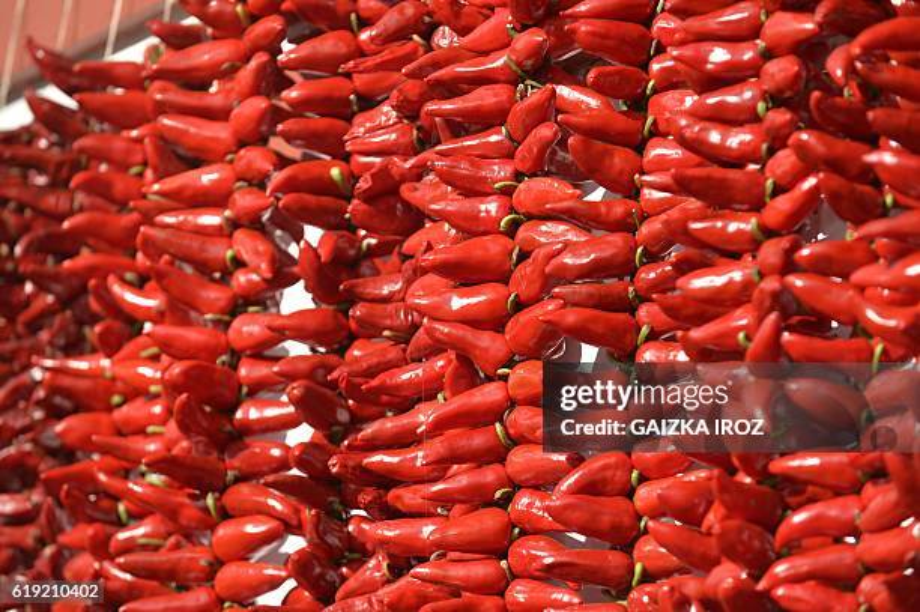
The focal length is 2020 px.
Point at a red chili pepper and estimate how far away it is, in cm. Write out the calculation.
Location: (157, 501)
Edges: (96, 477), (214, 524)
Span in pixels = sqrt((214 - 96)^2 + (524 - 477)^2) = 127 px
Physical span: about 10.0 cm
Distance from the camera = focal length * physical span / span in pixels = 2020 * 10.0 / 127 = 159.1 cm
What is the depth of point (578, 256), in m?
1.41
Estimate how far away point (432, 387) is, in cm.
150.2
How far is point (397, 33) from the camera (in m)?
1.56
